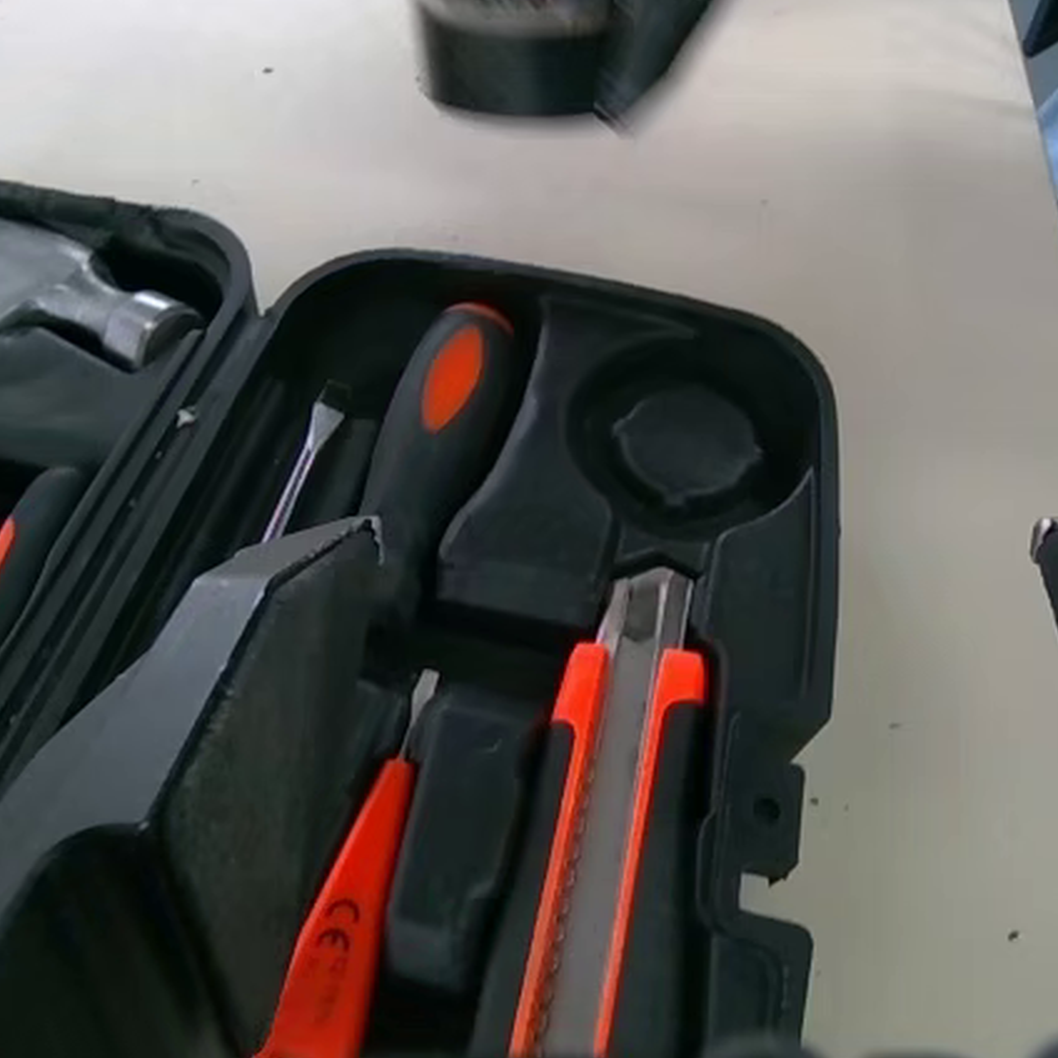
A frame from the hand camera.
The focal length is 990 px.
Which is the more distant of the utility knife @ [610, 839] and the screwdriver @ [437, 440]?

screwdriver

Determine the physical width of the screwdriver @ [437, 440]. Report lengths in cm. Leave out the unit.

2.4

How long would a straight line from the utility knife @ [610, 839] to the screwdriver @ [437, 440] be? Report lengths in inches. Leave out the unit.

3.7

